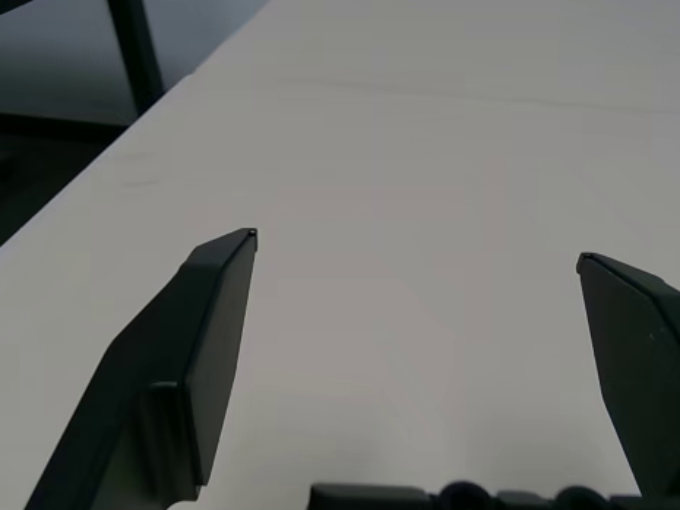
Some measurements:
Question: What's the depth of the spot at (655, 313) in this frame, in centimeters? Use a full sentence.
Answer: The range from the camera to the spot at (655, 313) is 9.3 centimetres.

Question: What's the depth of the spot at (661, 488) in this frame, in centimeters? Use a full sentence.
Answer: The depth of the spot at (661, 488) is 8.7 centimetres.

Question: What's the straight distance from the spot at (677, 430) over to the spot at (173, 414), in centimeters? Use a full sentence.
Answer: The straight-line distance between the spot at (677, 430) and the spot at (173, 414) is 7.4 centimetres.

Question: Find the distance between the spot at (429, 456) and the camera. Give it in centimeters. Use a full sentence.
Answer: The spot at (429, 456) lies at roughly 18.4 centimetres from the camera.

Question: From where the camera sits, does the spot at (72, 507) lie nearer than the spot at (168, 482)? True or false?
Answer: true

Question: How far off is the spot at (72, 507) from the spot at (655, 313), in centimeters? Use a full sentence.
Answer: The direct distance between the spot at (655, 313) and the spot at (72, 507) works out to 8.7 centimetres.

